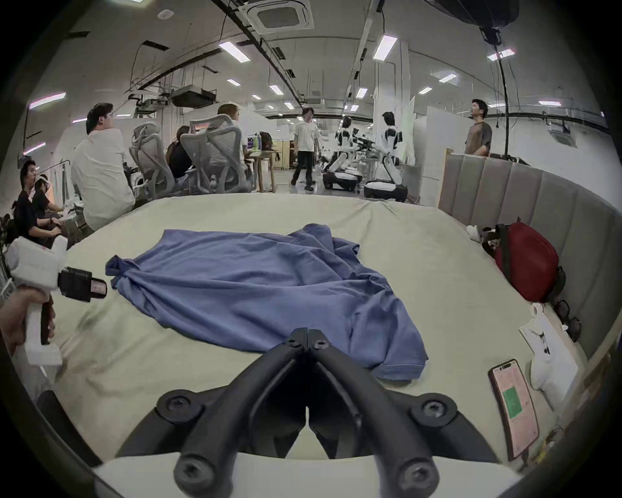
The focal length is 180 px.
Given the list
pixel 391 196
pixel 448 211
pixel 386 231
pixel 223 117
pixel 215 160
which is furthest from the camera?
pixel 391 196

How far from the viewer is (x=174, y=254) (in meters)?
0.381

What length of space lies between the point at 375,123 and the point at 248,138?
4615 mm

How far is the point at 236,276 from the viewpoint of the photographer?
0.317 m

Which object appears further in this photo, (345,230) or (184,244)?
(345,230)

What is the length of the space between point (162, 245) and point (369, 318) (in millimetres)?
529

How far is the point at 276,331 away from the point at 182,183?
6.013 ft

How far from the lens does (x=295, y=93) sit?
566.1cm

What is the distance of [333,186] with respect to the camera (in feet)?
11.936

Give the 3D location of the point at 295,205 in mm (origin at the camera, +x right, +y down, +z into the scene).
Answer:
(-68, -190, 781)

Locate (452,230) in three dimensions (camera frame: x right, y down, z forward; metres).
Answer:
(0.580, -0.077, 0.608)

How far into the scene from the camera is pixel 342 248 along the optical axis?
0.406 metres

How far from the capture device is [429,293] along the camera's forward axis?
302 millimetres

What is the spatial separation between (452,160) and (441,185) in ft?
0.577

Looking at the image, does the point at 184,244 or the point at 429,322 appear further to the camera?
the point at 184,244

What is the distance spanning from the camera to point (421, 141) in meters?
2.432

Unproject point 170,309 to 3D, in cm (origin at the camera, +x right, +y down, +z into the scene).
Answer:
(-22.8, 9.8, 23.2)

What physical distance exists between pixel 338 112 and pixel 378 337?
8.252m

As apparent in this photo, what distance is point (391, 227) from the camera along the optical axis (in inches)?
23.28

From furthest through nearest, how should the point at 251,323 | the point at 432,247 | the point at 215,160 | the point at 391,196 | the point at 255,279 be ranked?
the point at 391,196, the point at 215,160, the point at 432,247, the point at 255,279, the point at 251,323

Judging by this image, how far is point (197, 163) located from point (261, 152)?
2.094 feet

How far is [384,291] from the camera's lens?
0.859ft
